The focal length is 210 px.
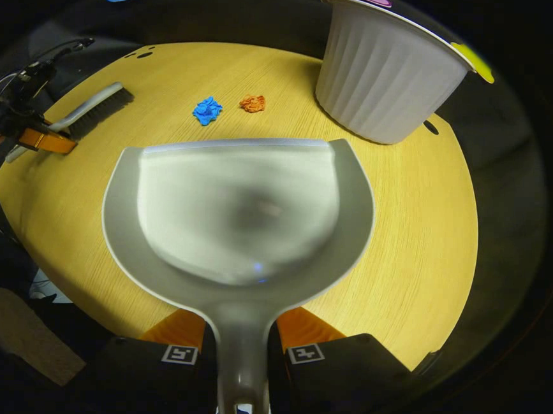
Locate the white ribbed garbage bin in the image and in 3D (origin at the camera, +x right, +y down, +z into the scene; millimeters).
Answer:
[386,87], at (139, -155, 175)

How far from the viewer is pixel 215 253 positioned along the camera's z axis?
15.3cm

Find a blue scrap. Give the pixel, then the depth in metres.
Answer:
(206, 110), 0.247 metres

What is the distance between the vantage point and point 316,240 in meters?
0.165

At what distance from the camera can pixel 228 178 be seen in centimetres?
16.8

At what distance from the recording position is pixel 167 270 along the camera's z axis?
0.434 feet

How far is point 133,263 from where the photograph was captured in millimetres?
110

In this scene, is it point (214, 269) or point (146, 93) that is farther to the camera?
point (146, 93)

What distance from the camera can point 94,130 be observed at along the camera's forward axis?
0.747 feet

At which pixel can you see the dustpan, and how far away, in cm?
[238, 208], 16.5 cm

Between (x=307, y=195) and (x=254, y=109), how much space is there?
191 mm

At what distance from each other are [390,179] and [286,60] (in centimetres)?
40.1

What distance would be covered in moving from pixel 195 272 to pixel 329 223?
0.389 ft

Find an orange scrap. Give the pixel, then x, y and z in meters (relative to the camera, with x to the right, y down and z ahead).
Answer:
(252, 102), at (-0.029, -0.176, 0.266)

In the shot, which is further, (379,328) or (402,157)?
(402,157)

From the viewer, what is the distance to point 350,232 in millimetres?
151

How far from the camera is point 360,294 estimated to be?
191mm

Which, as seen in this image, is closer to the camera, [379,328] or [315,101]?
[379,328]

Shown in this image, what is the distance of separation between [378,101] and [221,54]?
0.429m

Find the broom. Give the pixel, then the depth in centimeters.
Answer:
[88, 109], 18.9 centimeters

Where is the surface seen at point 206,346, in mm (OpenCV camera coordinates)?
(-28, 75, 70)

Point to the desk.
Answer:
(417, 227)

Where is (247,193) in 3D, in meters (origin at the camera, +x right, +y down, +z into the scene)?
(-0.024, -0.012, 0.168)
